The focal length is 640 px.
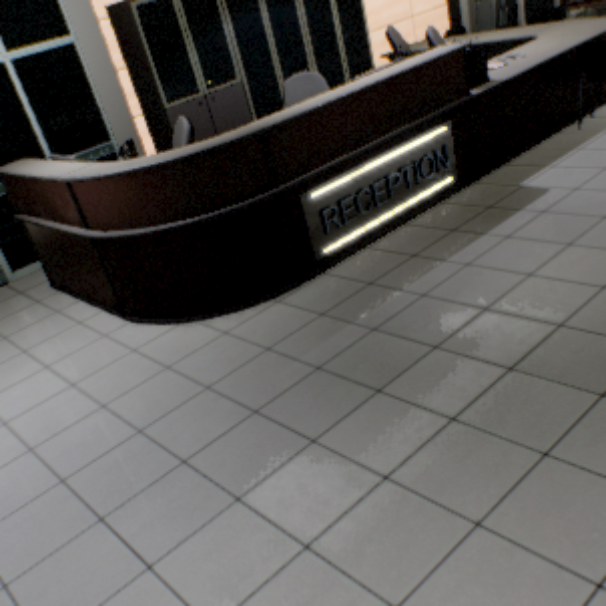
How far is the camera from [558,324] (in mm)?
3674

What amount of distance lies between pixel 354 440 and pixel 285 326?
4.81 ft

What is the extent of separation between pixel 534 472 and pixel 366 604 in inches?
37.1

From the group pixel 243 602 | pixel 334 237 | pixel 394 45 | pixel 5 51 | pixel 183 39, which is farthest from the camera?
pixel 394 45

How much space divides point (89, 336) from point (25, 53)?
3.35 meters

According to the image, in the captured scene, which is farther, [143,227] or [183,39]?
[183,39]

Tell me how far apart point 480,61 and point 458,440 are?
4.32 meters

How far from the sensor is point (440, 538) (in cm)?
247

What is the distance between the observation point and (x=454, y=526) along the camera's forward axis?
2.51 m

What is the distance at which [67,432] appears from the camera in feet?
12.8

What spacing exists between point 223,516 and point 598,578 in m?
1.59

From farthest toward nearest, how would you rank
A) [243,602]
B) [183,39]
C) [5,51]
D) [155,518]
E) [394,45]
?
1. [394,45]
2. [183,39]
3. [5,51]
4. [155,518]
5. [243,602]

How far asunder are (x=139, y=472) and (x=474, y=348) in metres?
1.99

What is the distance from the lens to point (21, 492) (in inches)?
136

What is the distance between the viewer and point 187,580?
102 inches

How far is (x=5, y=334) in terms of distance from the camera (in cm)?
566

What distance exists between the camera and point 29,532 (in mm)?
3122

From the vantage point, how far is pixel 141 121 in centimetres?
766

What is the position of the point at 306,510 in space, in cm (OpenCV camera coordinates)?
(1, 94, 280)

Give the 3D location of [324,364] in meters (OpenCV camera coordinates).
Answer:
(0.13, 0.39, 3.90)

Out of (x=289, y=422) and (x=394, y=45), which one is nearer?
(x=289, y=422)

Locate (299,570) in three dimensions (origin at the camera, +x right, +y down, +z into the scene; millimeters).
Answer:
(-13, 1090, 2496)

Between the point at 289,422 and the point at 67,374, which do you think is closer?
the point at 289,422
